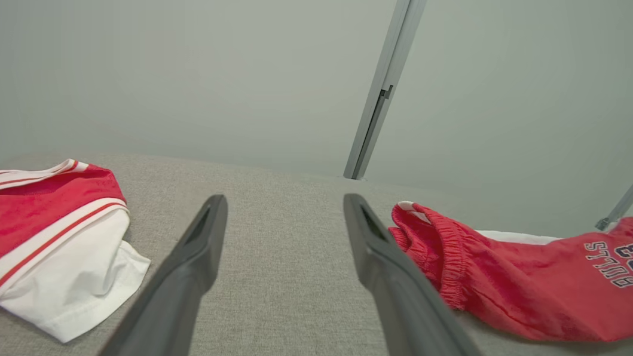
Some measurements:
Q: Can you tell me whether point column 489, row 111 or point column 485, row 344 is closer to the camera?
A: Pretty sure it's point column 485, row 344.
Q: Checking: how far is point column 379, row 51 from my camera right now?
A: Maybe 69.1 cm.
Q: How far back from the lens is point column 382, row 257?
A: Depth: 7.8 cm.
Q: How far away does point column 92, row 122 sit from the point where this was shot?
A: Roughly 61.2 cm.
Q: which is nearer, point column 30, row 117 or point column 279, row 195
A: Point column 279, row 195 is the nearer one.
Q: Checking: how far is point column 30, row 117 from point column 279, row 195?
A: I get 62.8 cm.
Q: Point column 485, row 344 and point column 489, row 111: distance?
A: The distance is about 72.8 cm.
